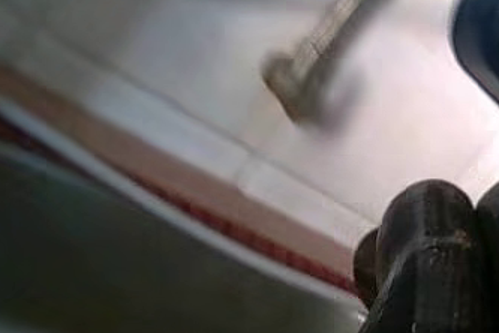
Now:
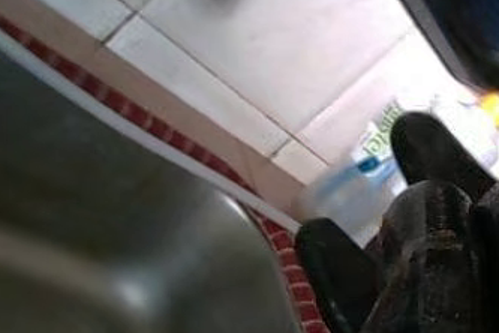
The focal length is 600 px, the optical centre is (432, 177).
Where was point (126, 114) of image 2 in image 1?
[262, 251]
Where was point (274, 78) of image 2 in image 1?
[386, 192]
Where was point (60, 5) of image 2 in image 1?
[198, 162]
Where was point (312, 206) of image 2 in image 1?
hidden
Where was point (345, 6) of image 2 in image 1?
[442, 114]
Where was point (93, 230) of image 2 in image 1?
out of view
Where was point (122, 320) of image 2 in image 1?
out of view
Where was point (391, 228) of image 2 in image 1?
on the gripper
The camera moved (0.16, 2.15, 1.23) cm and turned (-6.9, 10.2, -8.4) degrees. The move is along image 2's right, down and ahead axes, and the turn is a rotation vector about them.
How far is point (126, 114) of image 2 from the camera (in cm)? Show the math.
Match in image 1: (262, 251)
Lens distortion: small
With the camera's turn undone = (262, 251) rotated by (6.9, -10.2, 8.4) degrees = (136, 146)
Disparity in y = 146 - 114 = 32 px
Pixels from centre = 146 - 177 = -31 px
Depth = (focal length * move down - pixels from centre * move ahead) / disparity = (600 * 2.15 - (-31) * 1.23) / 32 = (1290 - (-38.13)) / 32 = 1328.13 / 32 = 41.5 cm
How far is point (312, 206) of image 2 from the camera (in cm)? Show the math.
Match in image 1: hidden, so can't triangulate
Depth ~ 54.2 cm
